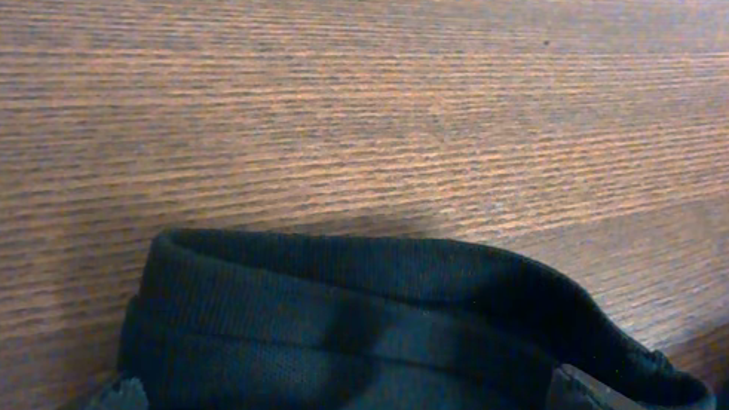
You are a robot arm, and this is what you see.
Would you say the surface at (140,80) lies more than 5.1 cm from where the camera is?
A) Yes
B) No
A) Yes

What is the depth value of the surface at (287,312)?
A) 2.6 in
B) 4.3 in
B) 4.3 in

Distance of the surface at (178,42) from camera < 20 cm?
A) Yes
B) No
A) Yes

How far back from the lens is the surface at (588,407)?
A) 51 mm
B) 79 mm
B) 79 mm

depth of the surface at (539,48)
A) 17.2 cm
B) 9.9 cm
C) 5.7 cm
A) 17.2 cm

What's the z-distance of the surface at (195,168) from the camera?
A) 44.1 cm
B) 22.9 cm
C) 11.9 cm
C) 11.9 cm

